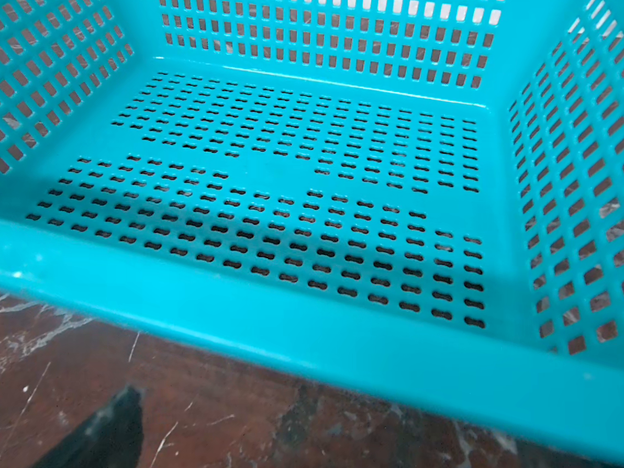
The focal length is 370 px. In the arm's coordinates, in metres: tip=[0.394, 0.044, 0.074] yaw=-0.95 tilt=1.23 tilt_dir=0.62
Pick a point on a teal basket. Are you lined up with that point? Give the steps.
Teal basket: at (403, 157)
Spot straight below the gripper: (318, 461)
Error right in the image: about 0.056 m
Error up in the image: about 0.156 m
Image right, in the arm's axes = (cos(yaw), sin(yaw)) = (cos(-0.95), sin(-0.95)) = (0.582, -0.813)
Image up, in the arm's axes = (-sin(yaw), cos(yaw)) = (0.813, 0.582)
Move = error right * image right + error up * image up = 0.056 * (0.582, -0.813) + 0.156 * (0.813, 0.582) = (0.159, 0.045) m
Goal = tip + move = (0.394, 0.044) + (0.159, 0.045) = (0.553, 0.089) m
Distance to move = sqrt(0.159^2 + 0.045^2) = 0.165 m
Lined up (within 0.02 m)? 0.165 >= 0.02, so no
